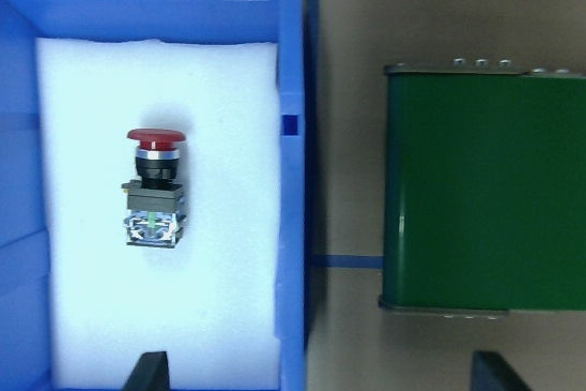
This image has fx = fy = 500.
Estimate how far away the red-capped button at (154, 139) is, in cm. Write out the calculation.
Real size ≈ 3.1 cm
Endpoints: (136, 139), (184, 139)
Size in the image = 184 - 136 = 48 px
Distance = focal length × real size / size in the image = 500 × 3.1 / 48 = 32.3 cm
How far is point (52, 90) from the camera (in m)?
0.353
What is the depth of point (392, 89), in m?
0.314
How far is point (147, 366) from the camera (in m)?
0.134
